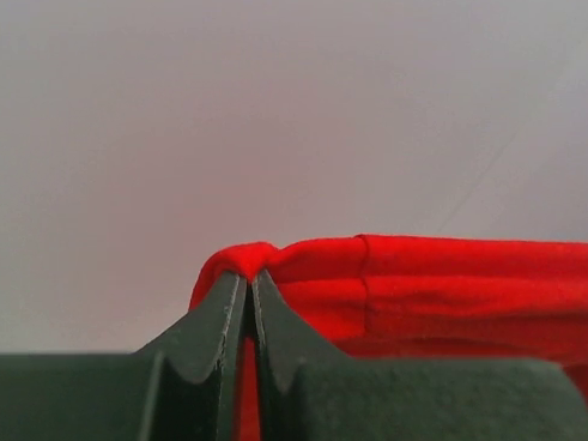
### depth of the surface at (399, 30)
0.512 m.

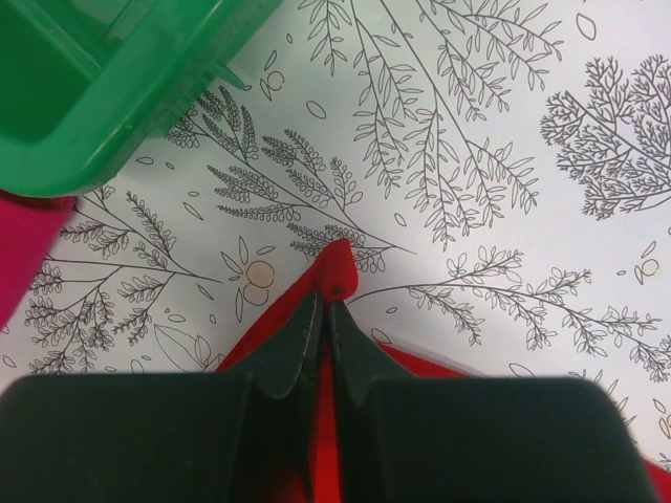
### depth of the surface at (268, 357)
0.088 m.

